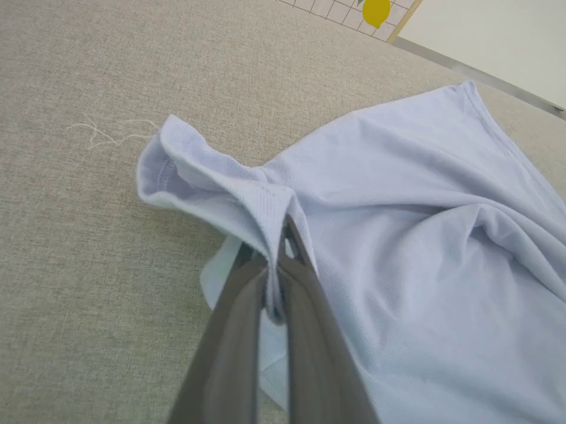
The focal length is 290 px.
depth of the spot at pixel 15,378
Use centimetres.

11.6

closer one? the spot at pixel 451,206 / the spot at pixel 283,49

spot at pixel 451,206

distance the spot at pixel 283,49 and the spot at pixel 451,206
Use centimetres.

20.3

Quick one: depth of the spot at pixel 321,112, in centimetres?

24.8

